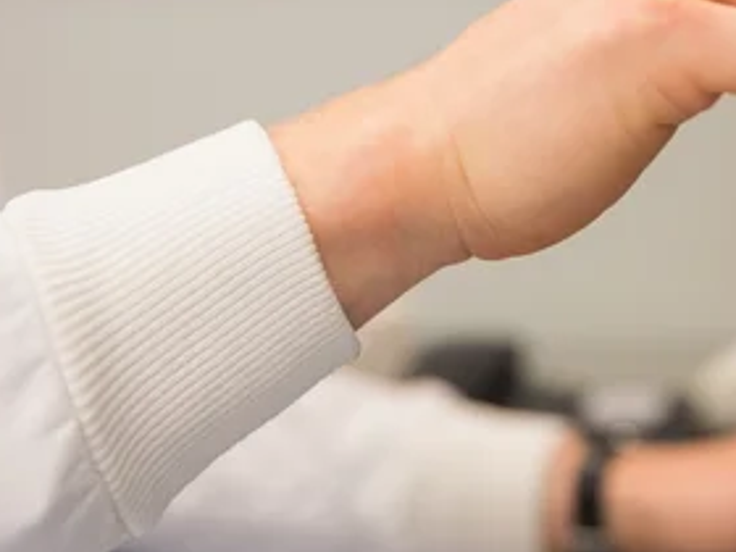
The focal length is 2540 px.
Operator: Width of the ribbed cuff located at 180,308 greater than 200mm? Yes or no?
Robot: No.
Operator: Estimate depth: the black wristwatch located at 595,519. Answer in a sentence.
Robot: The black wristwatch located at 595,519 lies at roughly 44.3in from the camera.
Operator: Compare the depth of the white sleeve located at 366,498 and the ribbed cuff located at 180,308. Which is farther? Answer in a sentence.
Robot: For the white sleeve located at 366,498 versus the ribbed cuff located at 180,308, the deeper object is the white sleeve.
